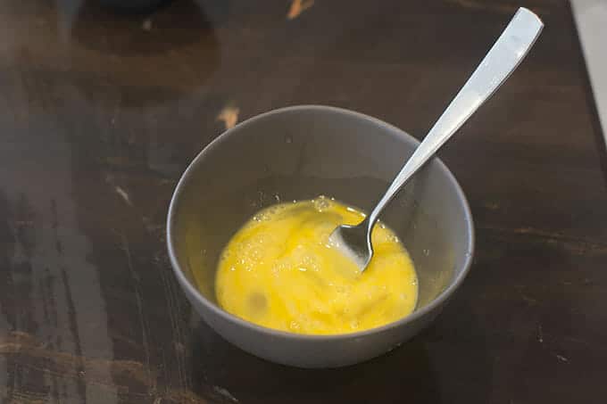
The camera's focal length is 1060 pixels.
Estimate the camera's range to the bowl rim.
About 0.430 metres.
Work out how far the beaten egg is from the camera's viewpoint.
Its depth is about 0.508 metres.
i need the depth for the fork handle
It's about 0.498 metres away.
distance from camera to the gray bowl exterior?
Roughly 0.542 metres.
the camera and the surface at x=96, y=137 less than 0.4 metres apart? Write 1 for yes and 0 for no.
0
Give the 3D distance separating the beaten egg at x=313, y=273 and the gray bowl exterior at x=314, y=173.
approx 0.060 metres
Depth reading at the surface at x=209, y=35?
It's roughly 0.659 metres from the lens.
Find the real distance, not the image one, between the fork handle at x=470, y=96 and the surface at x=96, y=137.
roughly 0.215 metres
